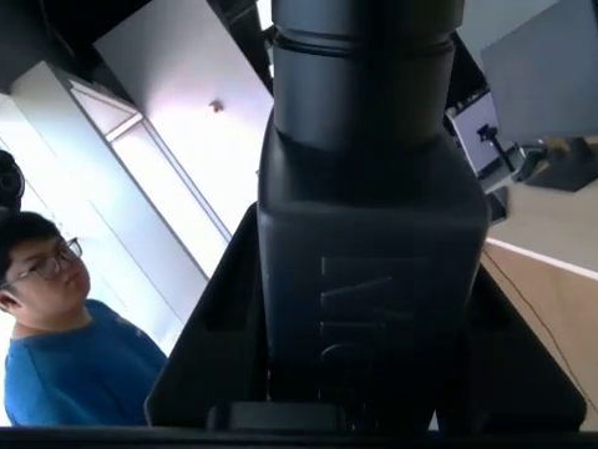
Taking depth into account, what's the distance between the spot at pixel column 229, row 343 and the spot at pixel column 199, row 157?
[A] 24 ft
[B] 11 ft
[C] 37 ft
[D] 16 ft
D
What's nearer the camera in this picture, the spot at pixel column 126, row 378 or the spot at pixel column 183, row 367?
[A] the spot at pixel column 183, row 367
[B] the spot at pixel column 126, row 378
A
I'd like the distance from the camera to the spot at pixel column 171, row 107.
[A] 15 ft
[B] 9 ft
A
Say how far the spot at pixel column 552, row 308 is from the spot at pixel column 126, row 378.
[A] 9 ft
[B] 4 ft
B
Check: the spot at pixel column 552, row 308 nearer than 2 ft to camera?
[A] Yes
[B] No
B
Looking at this photo, what's the depth of the spot at pixel column 199, row 157?
[A] 16 ft
[B] 4 ft
[C] 8 ft
A
Do you think the spot at pixel column 72, row 349 or the spot at pixel column 229, row 343 is closer to the camera?
[A] the spot at pixel column 72, row 349
[B] the spot at pixel column 229, row 343
B
